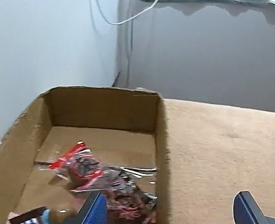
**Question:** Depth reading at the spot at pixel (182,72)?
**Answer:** Approximately 80.2 cm

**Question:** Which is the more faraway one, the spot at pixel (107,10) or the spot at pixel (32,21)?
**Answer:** The spot at pixel (107,10)

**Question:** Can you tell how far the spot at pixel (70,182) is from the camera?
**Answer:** Approximately 25.4 cm

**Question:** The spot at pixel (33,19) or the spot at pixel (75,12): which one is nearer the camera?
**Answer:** The spot at pixel (33,19)

